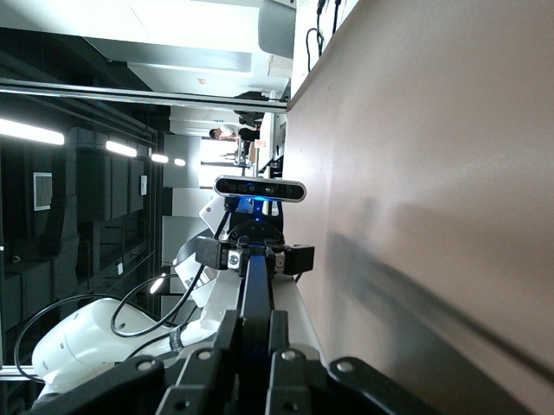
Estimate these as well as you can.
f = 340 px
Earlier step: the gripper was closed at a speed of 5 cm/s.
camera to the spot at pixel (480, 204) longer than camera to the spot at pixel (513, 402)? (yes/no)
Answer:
Yes.
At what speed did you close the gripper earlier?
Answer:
5 cm/s
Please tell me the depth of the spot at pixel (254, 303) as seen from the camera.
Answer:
167 mm.
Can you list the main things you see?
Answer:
Robot arm, camera, cables, ceiling lights, table, person
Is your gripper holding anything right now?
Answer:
No, nothing can be seen in the gripper.
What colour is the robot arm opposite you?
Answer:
The arm is mostly white.
